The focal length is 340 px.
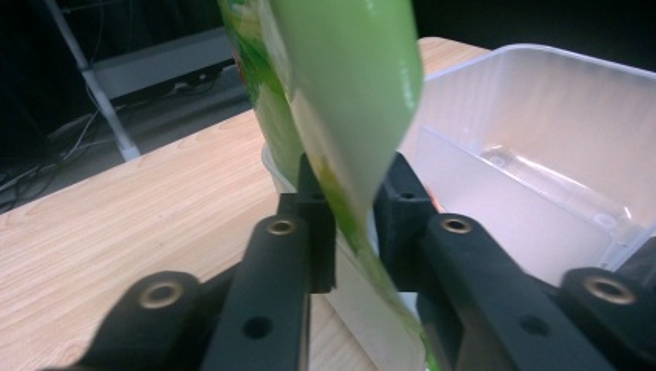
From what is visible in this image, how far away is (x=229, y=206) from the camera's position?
0.275 m

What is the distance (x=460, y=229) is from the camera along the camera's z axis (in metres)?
0.076

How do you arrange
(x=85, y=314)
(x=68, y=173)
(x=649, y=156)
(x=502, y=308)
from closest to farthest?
(x=502, y=308), (x=85, y=314), (x=649, y=156), (x=68, y=173)

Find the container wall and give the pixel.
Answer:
[542,155]

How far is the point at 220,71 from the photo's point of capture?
6.731 ft

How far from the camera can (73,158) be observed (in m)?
1.464

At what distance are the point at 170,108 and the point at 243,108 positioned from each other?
39.8 centimetres

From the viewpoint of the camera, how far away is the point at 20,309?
21.3 centimetres

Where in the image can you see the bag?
(341,116)

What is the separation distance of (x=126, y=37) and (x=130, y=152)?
56.8 centimetres

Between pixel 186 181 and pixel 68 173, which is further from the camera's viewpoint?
pixel 68 173

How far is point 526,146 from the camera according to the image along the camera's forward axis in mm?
294

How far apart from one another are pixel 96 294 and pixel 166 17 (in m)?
1.849

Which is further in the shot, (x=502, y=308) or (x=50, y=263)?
(x=50, y=263)

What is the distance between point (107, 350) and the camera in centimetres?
5.0

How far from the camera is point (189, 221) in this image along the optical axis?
0.264 meters

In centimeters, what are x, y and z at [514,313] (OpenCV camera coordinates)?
(2.9, 2.0, 5.2)

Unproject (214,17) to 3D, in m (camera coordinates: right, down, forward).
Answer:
(-0.635, -0.938, 1.863)

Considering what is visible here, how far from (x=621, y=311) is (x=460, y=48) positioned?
535mm
